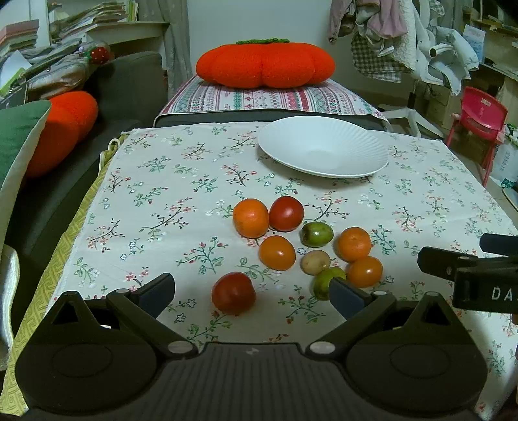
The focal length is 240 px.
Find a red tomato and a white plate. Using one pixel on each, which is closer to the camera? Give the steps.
Red tomato: at (287, 211), depth ≈ 26.4 cm
White plate: at (324, 146), depth ≈ 40.7 cm
Comparison: 26.4 < 40.7
Answer: red tomato
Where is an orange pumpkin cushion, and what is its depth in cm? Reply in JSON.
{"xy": [272, 63], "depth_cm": 44.2}
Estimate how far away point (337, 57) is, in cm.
153.0
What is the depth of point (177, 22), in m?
1.280
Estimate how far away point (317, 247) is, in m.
0.259
